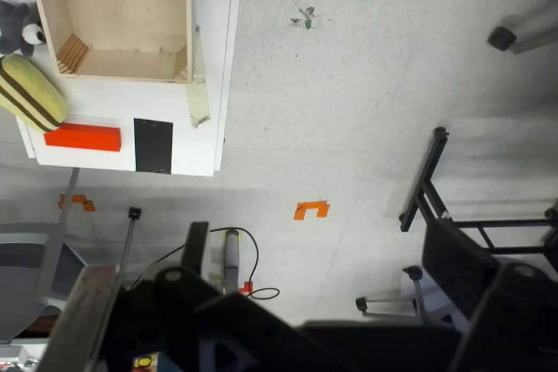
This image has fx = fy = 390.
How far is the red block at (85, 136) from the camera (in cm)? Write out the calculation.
True size ~ 8.8 cm
Endpoints: (46, 133), (120, 139)
Apparent size = sqrt((120 - 46)**2 + (139 - 133)**2) = 74 px
Distance = focal length * true size / apparent size = 390 * 8.8 / 74 = 46.4 cm
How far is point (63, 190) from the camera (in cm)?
163.3
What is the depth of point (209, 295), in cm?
10.1
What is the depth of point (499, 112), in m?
1.42
